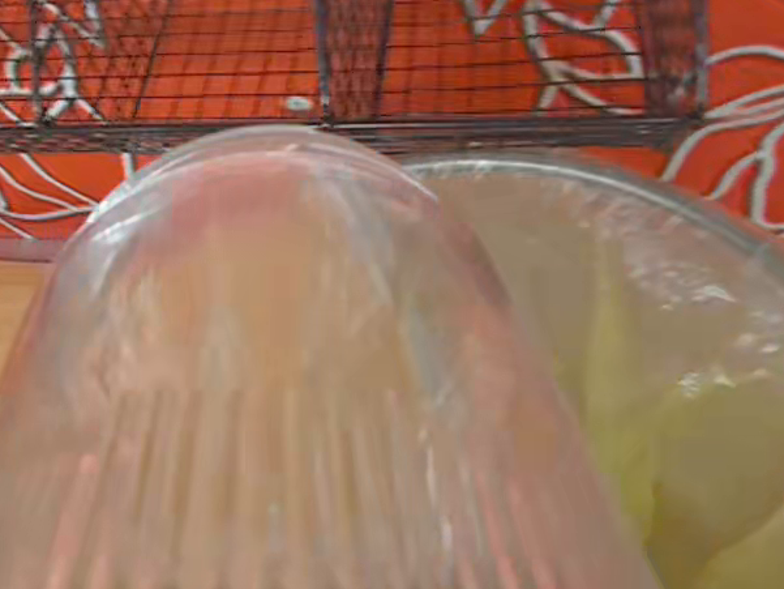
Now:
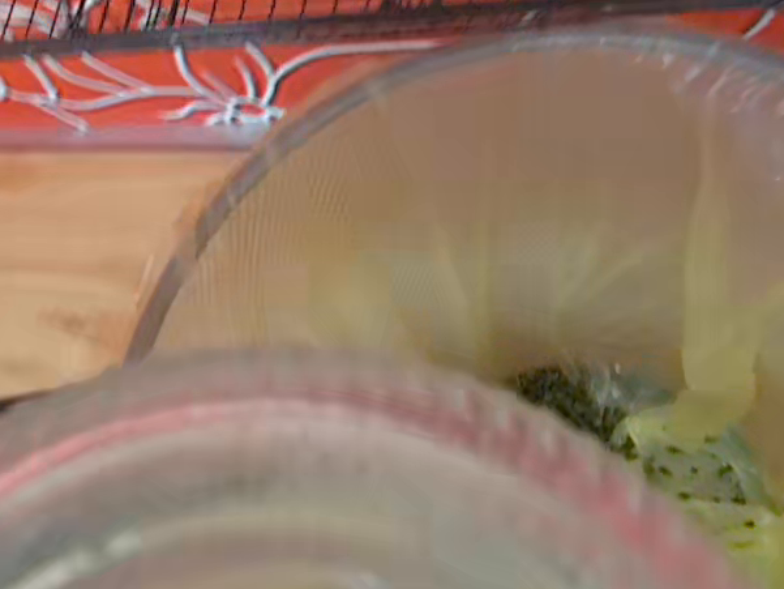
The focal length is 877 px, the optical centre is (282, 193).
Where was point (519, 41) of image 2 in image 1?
[442, 162]
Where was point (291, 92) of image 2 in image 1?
hidden
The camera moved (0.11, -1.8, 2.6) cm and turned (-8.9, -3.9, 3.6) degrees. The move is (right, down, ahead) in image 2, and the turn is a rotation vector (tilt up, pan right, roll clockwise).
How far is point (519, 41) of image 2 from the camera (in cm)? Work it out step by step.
Same point in image 1: (442, 162)
Lens distortion: small, but non-square pixels can throw off triangulation
Depth ≈ 28.1 cm
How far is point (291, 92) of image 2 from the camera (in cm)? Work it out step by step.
Same point in image 1: hidden, so can't triangulate
Depth ≈ 63.2 cm
